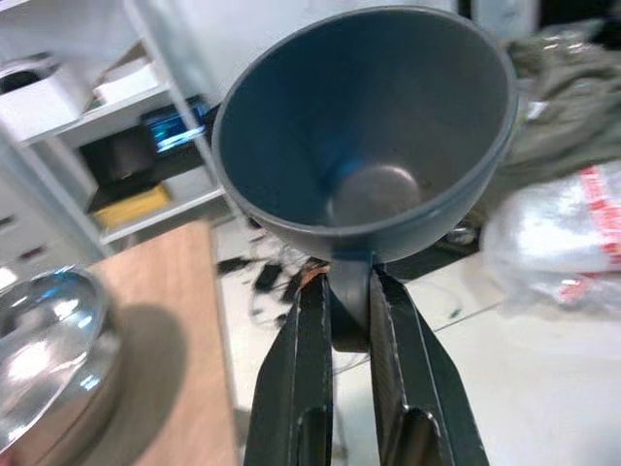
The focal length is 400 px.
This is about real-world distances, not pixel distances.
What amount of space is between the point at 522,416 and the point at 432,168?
89.8 centimetres

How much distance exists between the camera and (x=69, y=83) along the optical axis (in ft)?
4.171

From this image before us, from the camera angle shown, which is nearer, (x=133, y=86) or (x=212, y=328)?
(x=212, y=328)

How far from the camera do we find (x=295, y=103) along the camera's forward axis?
0.152 metres

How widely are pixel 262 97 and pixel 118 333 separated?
27.3 centimetres

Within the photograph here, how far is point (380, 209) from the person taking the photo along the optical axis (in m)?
0.166

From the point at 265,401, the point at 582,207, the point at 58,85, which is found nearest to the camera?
the point at 265,401

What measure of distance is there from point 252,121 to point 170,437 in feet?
0.869

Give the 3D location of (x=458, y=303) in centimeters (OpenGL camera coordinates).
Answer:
(39.0, -19.1, -107.0)

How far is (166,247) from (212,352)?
0.566ft

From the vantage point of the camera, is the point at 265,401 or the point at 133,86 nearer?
the point at 265,401

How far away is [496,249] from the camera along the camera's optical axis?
98.6 centimetres

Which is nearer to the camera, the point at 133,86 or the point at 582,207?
the point at 582,207

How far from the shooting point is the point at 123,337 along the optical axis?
1.132 ft

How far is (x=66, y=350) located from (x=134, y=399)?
71mm

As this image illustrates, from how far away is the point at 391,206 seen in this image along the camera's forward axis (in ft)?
0.540

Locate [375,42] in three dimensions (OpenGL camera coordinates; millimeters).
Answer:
(21, 66, -137)

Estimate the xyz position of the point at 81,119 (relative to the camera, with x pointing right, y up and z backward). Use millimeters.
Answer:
(-739, 359, -1257)

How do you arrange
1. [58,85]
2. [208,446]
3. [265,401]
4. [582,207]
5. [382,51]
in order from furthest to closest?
[58,85] > [582,207] > [208,446] > [382,51] > [265,401]

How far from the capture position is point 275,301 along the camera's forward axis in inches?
48.98

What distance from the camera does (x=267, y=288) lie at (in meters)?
1.282

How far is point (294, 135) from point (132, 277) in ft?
1.172

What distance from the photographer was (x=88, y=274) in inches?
13.81
